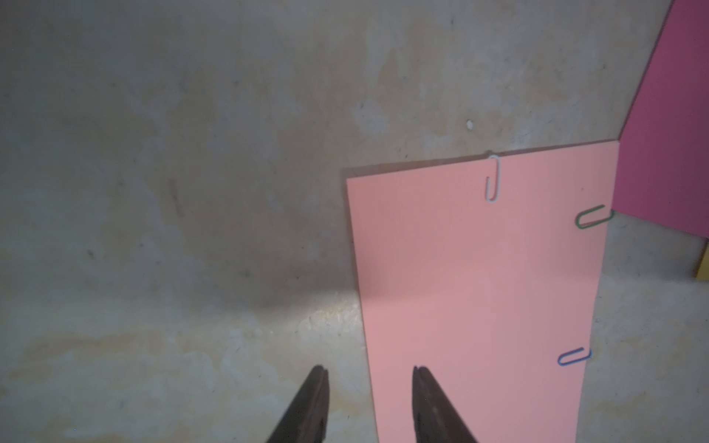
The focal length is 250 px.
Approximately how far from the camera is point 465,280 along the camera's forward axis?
0.433 ft

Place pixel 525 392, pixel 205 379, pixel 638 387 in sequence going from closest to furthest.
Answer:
1. pixel 205 379
2. pixel 525 392
3. pixel 638 387

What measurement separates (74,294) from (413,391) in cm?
13.6

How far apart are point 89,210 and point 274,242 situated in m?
0.066

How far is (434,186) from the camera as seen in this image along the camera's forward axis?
0.380ft

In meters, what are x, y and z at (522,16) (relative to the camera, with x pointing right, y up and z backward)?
(0.068, 0.088, -0.106)

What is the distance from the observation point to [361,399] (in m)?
0.136

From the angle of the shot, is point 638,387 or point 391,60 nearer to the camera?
point 391,60

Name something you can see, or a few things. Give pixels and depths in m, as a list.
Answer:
- blue clip (575, 357): 0.162 m
- green clip (593, 218): 0.138 m
- silver clip (493, 179): 0.121 m

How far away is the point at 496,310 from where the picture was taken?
141 millimetres

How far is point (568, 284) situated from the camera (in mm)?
146

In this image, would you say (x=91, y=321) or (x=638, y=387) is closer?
(x=91, y=321)

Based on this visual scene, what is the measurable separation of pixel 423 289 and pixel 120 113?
14.0 cm

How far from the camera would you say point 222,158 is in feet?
0.317

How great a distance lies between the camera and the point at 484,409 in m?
0.157

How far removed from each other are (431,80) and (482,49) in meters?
0.026

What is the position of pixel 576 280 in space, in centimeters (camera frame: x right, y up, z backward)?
(12.6, -2.5, -14.7)

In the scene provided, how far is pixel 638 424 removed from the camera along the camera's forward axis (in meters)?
0.196
